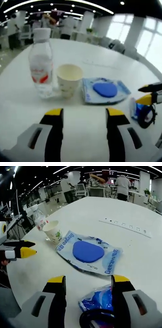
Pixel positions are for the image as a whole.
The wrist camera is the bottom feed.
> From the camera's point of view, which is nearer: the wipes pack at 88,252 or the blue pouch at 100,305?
The blue pouch
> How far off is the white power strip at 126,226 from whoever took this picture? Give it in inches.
Roughly 11.5 in
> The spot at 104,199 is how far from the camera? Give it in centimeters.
Roughly 64.4 cm
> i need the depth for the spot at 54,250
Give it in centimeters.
Roughly 27.1 cm
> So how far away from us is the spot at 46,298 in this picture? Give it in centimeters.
Roughly 5.0 cm
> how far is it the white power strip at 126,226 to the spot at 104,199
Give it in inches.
Roughly 21.9 in
